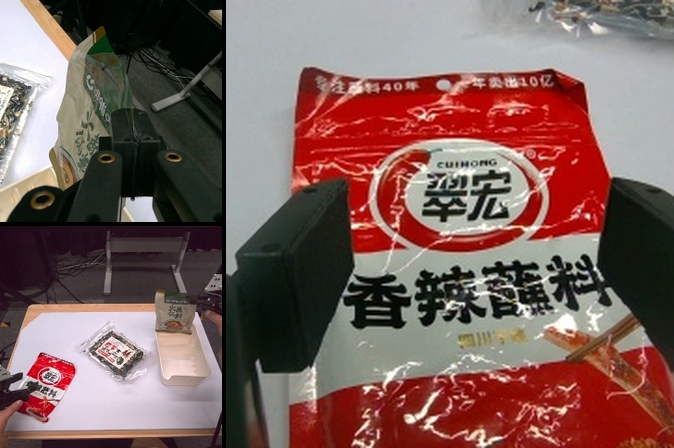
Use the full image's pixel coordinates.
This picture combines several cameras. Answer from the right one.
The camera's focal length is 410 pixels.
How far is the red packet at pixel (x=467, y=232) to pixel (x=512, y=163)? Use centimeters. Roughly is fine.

5 centimeters

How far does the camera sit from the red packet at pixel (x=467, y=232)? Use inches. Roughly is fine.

7 inches

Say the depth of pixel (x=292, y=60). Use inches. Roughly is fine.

10 inches

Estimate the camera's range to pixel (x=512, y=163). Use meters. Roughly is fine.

0.21 meters

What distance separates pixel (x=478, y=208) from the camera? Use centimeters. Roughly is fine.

19 centimeters

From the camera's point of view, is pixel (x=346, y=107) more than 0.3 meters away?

no

